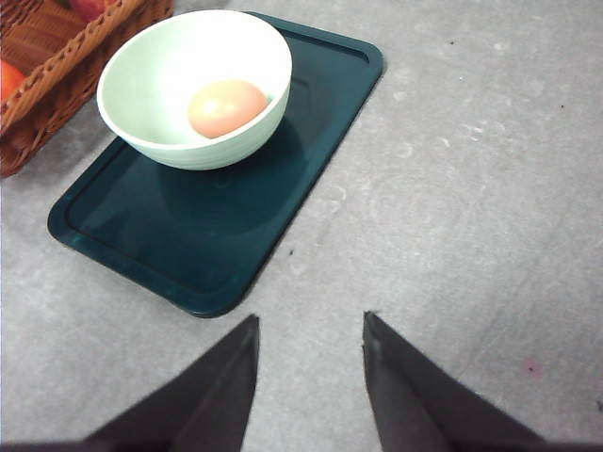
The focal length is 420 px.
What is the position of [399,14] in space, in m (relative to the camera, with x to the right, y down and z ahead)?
(0.083, -0.197, 0.400)

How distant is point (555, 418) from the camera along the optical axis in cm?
22.9

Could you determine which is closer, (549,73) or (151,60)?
(151,60)

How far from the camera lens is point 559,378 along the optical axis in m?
0.239

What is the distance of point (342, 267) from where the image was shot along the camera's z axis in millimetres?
281

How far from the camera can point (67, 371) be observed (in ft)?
0.861

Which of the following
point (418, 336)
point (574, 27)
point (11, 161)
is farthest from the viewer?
point (574, 27)

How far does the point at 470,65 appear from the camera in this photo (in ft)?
1.183

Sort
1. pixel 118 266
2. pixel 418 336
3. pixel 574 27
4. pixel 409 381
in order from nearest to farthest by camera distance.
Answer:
pixel 409 381 → pixel 418 336 → pixel 118 266 → pixel 574 27

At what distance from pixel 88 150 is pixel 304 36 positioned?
0.693 feet

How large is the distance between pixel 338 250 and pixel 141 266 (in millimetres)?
132

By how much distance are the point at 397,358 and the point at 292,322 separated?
0.176 metres

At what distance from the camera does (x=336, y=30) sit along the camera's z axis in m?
0.396

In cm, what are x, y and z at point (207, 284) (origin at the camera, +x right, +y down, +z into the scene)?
(-6.7, 3.9, 27.8)

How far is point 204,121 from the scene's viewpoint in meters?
0.302

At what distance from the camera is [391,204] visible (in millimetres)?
301

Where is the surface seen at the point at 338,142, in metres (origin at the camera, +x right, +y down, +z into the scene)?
(0.023, -0.064, 0.331)

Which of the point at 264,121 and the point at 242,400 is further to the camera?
the point at 264,121

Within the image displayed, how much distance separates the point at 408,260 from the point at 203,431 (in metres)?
0.221

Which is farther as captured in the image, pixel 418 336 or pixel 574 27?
pixel 574 27

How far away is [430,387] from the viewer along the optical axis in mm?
83

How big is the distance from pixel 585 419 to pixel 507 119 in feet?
0.695

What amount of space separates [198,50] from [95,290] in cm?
19.6
